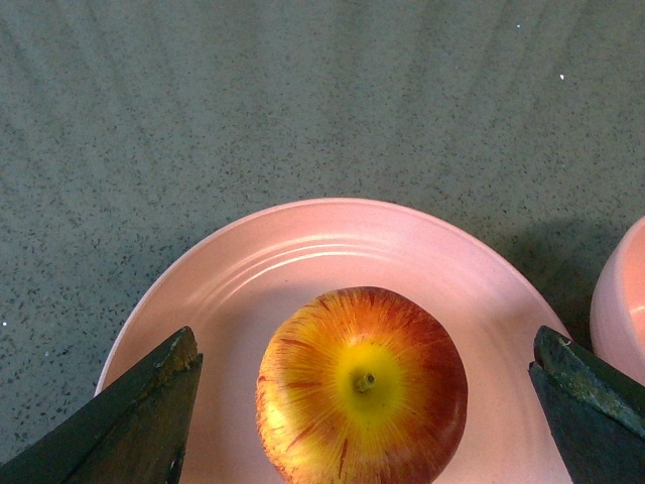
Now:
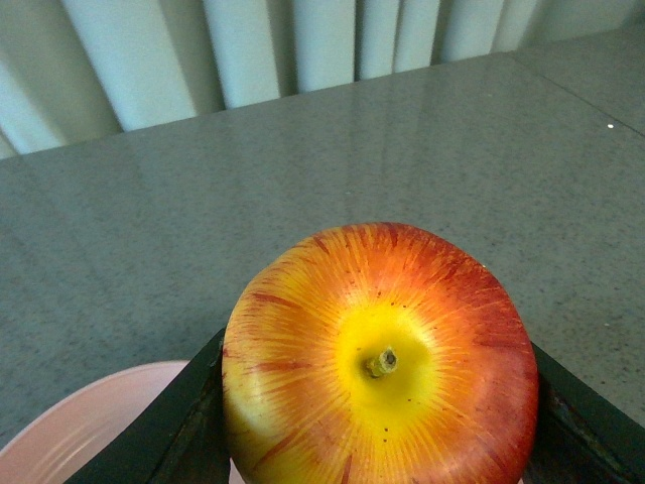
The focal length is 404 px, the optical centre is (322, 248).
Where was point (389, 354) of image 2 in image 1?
moved
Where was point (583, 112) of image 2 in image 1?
out of view
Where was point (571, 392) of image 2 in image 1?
on the gripper
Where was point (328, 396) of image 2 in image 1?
moved
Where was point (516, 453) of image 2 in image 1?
on the gripper
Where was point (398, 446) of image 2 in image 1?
moved
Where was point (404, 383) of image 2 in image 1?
moved
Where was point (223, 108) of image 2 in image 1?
out of view
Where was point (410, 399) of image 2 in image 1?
moved
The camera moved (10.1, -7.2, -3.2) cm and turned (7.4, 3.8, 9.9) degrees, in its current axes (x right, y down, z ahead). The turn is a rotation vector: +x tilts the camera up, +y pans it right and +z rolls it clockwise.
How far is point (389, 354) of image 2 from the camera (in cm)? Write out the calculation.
In image 1: it moved, so can't triangulate
Estimated depth ≈ 7.5 cm
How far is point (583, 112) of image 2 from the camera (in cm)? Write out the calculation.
In image 1: out of view, so can't triangulate
Estimated depth ≈ 50.2 cm
